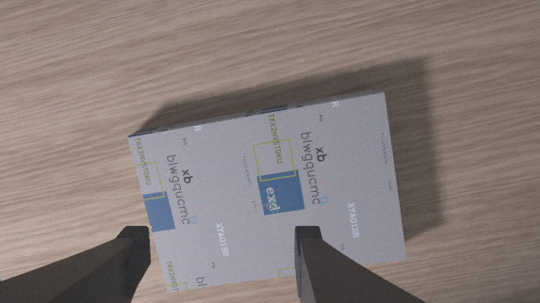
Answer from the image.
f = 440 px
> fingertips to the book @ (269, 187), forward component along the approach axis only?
17.6 centimeters
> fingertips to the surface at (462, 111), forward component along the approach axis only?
18.7 centimeters
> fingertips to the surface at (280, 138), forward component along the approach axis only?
17.5 centimeters
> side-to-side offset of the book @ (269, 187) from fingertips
right by 1.1 centimeters
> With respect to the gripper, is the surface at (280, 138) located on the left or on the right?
right
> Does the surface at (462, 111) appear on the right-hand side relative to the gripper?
yes
